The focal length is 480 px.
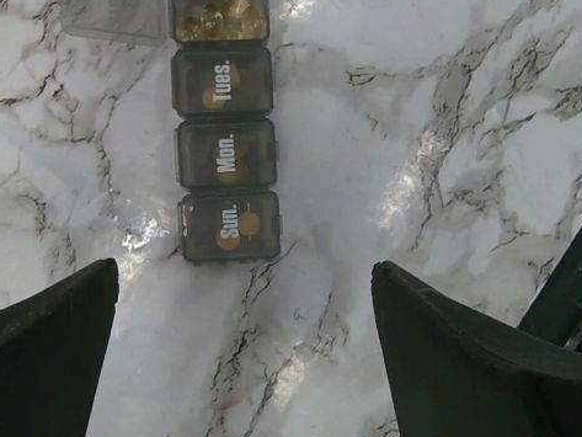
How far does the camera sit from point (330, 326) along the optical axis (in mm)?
215

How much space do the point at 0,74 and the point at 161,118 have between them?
72mm

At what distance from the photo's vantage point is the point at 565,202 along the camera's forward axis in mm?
227

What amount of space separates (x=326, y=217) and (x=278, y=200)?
0.074ft

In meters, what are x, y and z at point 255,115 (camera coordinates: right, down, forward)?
(-0.014, -0.041, 0.190)

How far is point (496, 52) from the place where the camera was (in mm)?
223

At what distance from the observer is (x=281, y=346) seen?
21.2 cm

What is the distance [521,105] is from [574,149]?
32 millimetres

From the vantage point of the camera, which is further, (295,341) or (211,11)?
(295,341)

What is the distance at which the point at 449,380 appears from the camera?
0.303ft

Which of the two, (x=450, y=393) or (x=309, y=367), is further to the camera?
(x=309, y=367)

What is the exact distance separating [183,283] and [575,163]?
7.34 inches

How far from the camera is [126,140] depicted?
20.5 cm

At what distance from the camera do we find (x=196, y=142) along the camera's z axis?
0.19 m

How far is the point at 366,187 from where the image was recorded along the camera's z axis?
217mm

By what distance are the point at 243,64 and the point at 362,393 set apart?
0.15 metres

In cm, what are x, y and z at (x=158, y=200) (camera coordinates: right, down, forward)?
(-5.8, -0.8, 20.6)

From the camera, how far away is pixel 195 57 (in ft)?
0.61

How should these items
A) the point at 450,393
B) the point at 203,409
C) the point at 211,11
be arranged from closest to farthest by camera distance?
the point at 450,393
the point at 211,11
the point at 203,409

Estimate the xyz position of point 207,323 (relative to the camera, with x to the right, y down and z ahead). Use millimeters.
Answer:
(-37, 46, 209)

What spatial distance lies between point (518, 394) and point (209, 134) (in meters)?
0.15

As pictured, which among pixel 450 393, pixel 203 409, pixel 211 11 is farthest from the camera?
pixel 203 409
